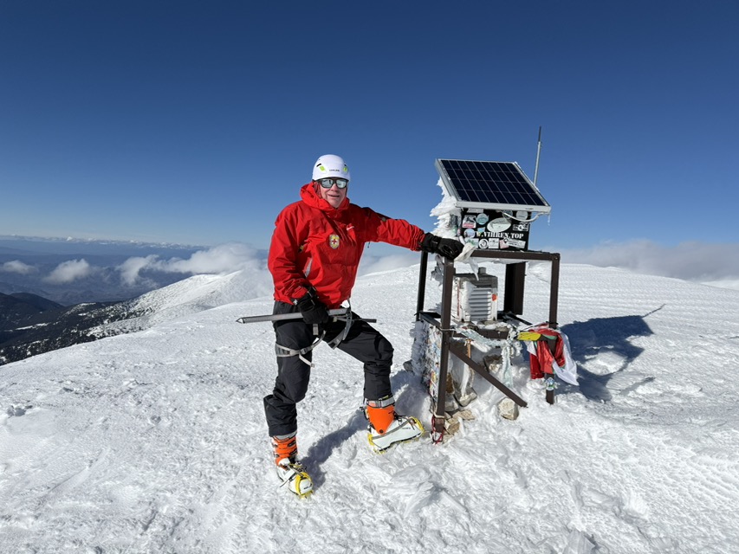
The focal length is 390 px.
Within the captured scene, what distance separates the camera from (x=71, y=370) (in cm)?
685

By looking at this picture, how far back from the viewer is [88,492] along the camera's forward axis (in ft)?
11.8

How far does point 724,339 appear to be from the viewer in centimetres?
728

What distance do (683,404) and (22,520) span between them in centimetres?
694

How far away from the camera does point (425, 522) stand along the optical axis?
322 centimetres

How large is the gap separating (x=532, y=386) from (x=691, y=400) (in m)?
2.22

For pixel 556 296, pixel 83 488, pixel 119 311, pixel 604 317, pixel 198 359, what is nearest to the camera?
pixel 83 488

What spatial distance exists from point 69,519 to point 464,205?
4.63 metres

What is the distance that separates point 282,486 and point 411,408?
179 centimetres

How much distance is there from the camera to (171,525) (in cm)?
325

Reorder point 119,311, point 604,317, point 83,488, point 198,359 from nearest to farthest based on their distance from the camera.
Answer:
point 83,488 → point 198,359 → point 604,317 → point 119,311

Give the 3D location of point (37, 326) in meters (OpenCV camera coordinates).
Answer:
(-67.19, 10.07, 79.51)

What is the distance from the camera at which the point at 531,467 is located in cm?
372

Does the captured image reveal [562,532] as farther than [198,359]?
No

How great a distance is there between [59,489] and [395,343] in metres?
6.20

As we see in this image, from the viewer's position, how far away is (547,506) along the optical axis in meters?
3.32

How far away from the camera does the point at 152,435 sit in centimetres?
460

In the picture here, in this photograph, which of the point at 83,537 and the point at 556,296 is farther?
the point at 556,296

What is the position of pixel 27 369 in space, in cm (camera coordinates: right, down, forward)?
(-614, 165, 705)

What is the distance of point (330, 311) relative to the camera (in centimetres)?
391

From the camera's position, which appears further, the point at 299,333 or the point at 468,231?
the point at 468,231

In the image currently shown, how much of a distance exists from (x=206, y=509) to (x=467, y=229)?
149 inches

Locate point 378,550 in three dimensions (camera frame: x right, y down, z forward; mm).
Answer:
(66, 2084, 2993)
